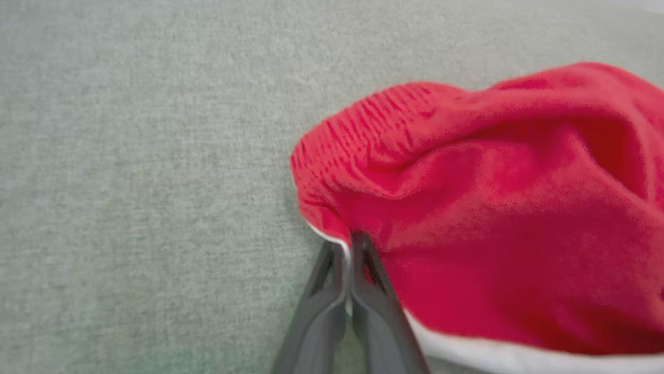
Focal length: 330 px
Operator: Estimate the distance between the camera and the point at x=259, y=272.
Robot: 9.4cm
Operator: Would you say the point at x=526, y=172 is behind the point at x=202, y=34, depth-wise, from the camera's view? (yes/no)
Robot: no
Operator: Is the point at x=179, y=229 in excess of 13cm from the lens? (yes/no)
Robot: no
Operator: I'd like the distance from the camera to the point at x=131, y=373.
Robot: 7.6cm
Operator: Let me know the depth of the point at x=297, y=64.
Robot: 14.9cm
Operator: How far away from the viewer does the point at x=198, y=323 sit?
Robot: 8.4cm
